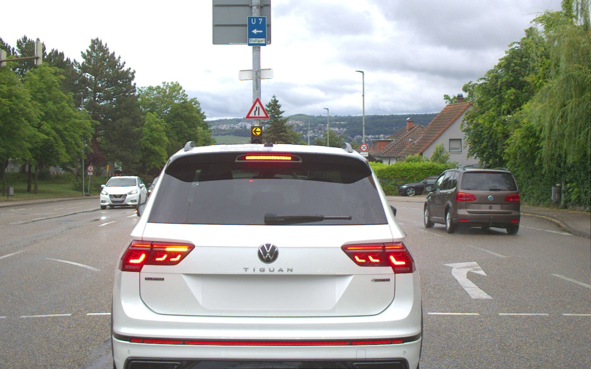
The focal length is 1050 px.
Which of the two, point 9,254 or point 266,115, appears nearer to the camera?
point 9,254

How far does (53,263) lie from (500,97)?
3434 cm

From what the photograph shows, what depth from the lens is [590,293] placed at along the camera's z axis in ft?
43.6

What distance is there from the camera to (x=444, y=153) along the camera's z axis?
7629 cm

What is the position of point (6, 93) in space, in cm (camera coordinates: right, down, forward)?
(-1774, -536, 6515)

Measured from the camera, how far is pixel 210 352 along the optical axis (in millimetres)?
5482

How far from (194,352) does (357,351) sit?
0.85 m

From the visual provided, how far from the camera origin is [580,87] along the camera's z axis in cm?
3380

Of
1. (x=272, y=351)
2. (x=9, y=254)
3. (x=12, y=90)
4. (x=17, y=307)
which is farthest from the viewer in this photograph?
(x=12, y=90)

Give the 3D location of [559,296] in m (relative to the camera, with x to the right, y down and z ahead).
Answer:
(3.27, 1.41, 12.96)

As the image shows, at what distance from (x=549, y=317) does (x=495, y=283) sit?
10.8ft

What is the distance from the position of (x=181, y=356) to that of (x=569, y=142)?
29691 millimetres

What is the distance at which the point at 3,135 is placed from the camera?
222 feet

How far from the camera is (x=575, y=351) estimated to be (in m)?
8.99

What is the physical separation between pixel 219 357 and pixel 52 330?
16.1 ft

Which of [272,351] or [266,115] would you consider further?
[266,115]

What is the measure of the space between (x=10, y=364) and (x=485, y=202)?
17.7 m

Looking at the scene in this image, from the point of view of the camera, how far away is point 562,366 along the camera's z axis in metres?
8.28

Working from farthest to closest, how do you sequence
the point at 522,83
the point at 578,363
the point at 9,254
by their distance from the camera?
the point at 522,83, the point at 9,254, the point at 578,363

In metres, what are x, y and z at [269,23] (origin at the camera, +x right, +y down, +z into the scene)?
(-0.80, -5.28, 35.54)

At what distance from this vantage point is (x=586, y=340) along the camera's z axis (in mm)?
9543

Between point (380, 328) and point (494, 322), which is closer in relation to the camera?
point (380, 328)

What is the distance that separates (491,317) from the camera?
11.0 m
